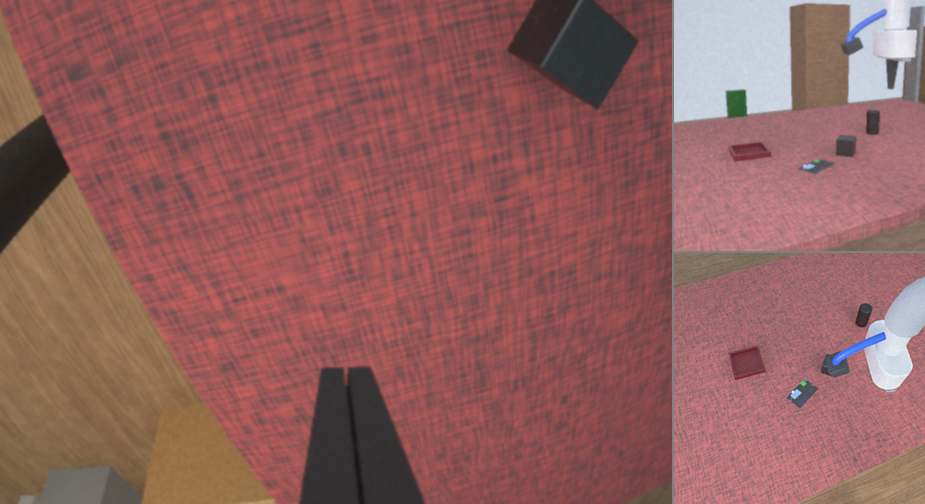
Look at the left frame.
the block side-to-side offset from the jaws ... right: 13 centimeters
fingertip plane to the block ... 15 centimeters
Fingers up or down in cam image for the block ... up
